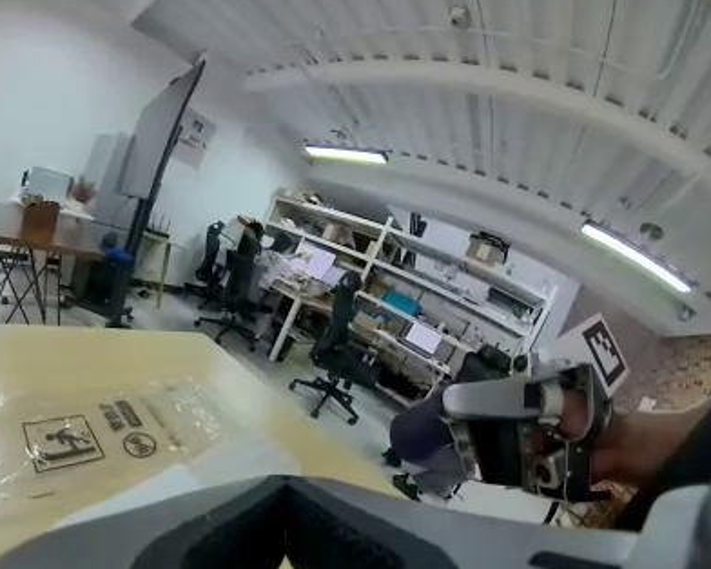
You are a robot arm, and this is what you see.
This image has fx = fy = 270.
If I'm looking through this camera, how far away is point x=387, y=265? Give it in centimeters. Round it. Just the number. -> 352
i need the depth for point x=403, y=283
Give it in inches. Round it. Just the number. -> 154
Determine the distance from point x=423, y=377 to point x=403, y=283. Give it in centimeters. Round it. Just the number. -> 132
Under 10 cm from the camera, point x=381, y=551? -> Yes
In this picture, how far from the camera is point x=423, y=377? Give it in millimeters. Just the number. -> 3197
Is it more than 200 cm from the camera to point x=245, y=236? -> Yes
